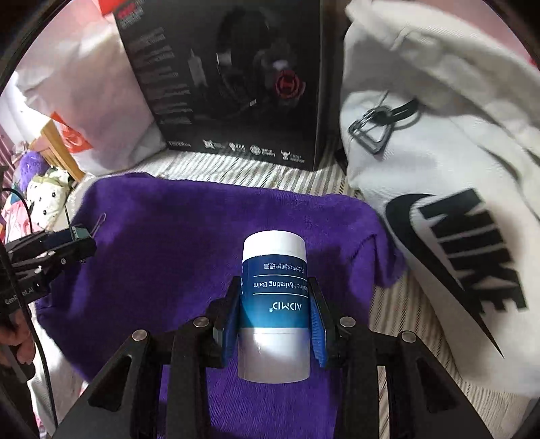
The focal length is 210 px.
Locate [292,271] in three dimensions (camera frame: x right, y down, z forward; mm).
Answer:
(9, 20, 96)

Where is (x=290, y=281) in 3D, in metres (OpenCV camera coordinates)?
(0.007, 0.024, 0.094)

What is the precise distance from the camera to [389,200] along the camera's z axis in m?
0.135

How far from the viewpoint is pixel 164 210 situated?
0.193 meters

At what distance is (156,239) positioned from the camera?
183mm

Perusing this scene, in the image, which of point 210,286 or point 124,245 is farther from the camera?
point 124,245

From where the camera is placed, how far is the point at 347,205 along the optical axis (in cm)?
14.4

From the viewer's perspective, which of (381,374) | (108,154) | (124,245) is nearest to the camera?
(381,374)

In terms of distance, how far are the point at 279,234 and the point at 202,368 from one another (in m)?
0.071

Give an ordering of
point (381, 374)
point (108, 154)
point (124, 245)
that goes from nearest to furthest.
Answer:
point (381, 374) → point (124, 245) → point (108, 154)

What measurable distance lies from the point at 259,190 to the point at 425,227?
0.408 feet

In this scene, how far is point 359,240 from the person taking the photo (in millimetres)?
134

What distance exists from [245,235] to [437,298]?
0.165m

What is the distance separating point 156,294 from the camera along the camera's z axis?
0.155 metres

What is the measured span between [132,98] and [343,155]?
27.6 centimetres

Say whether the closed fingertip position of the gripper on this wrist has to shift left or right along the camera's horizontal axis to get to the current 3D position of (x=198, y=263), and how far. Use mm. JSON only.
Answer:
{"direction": "left", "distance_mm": 66}

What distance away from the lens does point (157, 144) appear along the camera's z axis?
252 millimetres

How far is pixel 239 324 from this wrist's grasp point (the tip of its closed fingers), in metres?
0.043

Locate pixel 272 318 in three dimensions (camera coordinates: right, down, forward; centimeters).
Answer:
(-0.1, 3.9, 8.5)

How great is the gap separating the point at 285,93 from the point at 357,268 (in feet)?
0.487

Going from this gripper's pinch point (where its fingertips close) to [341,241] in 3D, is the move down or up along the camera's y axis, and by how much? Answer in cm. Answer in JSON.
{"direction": "up", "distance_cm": 2.8}

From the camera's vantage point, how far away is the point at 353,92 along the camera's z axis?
140 millimetres

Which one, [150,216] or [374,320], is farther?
[150,216]

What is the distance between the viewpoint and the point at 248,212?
169 millimetres

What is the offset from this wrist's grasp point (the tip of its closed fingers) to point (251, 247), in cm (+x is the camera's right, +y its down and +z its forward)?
(-1.3, -2.7, -2.4)

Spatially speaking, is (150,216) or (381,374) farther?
(150,216)

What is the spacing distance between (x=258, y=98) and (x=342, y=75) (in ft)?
0.254
